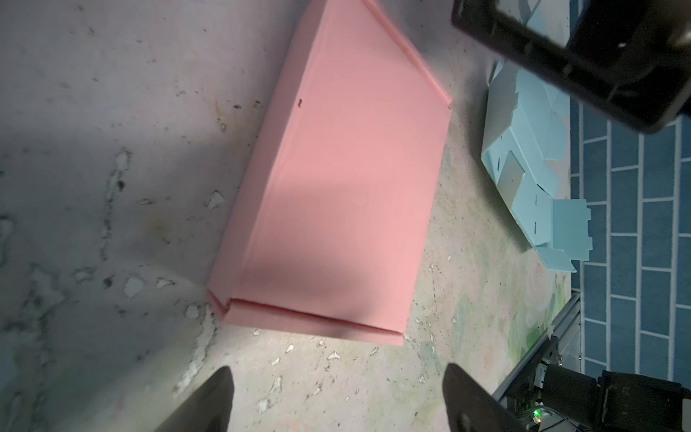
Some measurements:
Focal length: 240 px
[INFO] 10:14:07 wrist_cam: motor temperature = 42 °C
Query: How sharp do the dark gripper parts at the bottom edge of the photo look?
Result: Blurry and out of focus
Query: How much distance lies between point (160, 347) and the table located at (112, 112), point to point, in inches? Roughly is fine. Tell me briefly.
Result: approx 4 inches
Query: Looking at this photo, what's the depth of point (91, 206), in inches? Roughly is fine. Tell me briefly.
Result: 4 inches.
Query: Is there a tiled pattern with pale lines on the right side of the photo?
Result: Yes, there are blue tiles with pale lines between them on the right.
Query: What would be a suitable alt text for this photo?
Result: A folded pink box lies on a worn, speckled surface, with light blue folded pieces near a blue tiled wall.
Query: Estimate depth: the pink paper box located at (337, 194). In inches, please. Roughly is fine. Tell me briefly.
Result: 4 inches.
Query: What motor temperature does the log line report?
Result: The log line reports a motor temperature of 42 °C.
